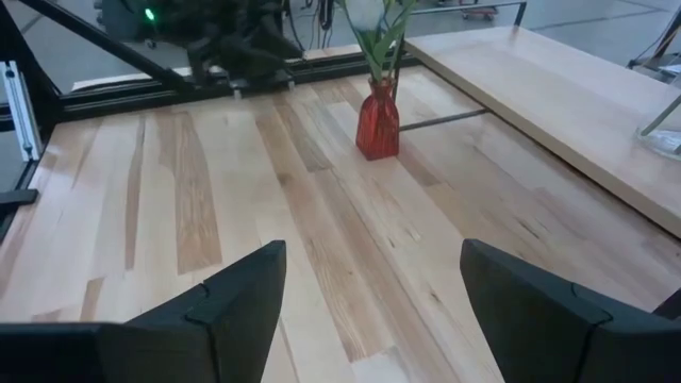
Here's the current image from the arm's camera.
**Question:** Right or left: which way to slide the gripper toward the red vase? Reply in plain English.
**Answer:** Right!

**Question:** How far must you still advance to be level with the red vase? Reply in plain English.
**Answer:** 39.3 cm ahead.

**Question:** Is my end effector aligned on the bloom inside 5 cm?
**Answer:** No.

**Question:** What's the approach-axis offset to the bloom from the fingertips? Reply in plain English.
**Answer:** About 28.0 cm along the axis.

